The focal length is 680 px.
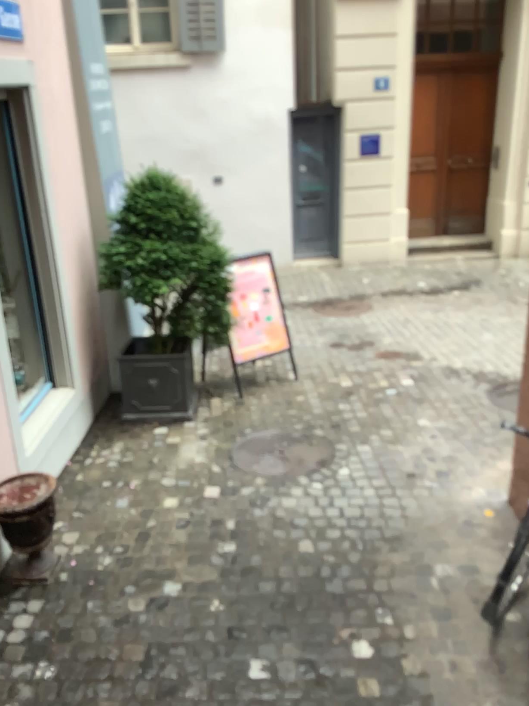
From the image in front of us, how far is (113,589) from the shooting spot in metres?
3.43

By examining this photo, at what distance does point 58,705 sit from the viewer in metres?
2.80

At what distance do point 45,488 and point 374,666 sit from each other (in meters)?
1.78

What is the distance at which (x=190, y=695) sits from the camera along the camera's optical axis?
2.83 meters

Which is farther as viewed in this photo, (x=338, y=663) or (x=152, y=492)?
(x=152, y=492)

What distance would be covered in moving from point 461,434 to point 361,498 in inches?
44.8

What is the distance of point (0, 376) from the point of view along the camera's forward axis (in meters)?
3.61

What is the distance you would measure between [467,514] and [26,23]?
3.87 meters

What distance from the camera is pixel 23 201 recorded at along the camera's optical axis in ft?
14.2

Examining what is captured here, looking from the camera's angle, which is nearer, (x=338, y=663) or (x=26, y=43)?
(x=338, y=663)

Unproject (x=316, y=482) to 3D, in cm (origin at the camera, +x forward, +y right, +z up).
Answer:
(427, 32, -80)

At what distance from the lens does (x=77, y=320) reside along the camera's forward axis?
4.89 meters

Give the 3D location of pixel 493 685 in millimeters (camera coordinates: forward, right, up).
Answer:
(2815, 924, -1341)

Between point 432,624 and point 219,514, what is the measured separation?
4.43 feet

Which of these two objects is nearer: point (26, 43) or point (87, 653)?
point (87, 653)

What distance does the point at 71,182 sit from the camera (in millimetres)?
4814

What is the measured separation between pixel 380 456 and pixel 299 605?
59.2 inches

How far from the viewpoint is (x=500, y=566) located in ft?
11.1

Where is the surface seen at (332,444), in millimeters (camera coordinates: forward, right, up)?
(4752, 471, -628)

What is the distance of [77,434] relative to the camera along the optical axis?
4.86m

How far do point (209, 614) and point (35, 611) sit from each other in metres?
0.84
